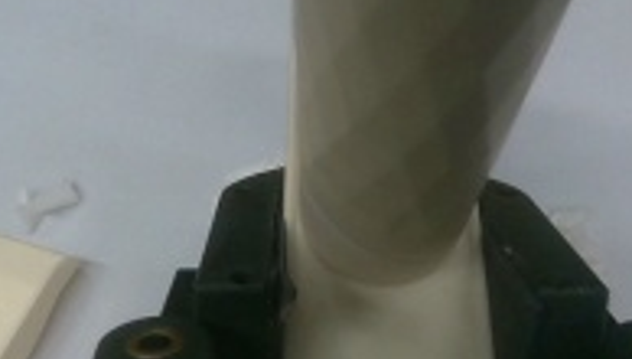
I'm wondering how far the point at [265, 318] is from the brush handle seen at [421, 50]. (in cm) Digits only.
3.5

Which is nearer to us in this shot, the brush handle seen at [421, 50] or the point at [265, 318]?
brush handle seen at [421, 50]

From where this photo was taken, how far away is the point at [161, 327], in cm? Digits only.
7.4

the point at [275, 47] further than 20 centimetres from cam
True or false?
True

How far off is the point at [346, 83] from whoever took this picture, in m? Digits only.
0.062

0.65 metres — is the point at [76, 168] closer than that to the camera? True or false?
True

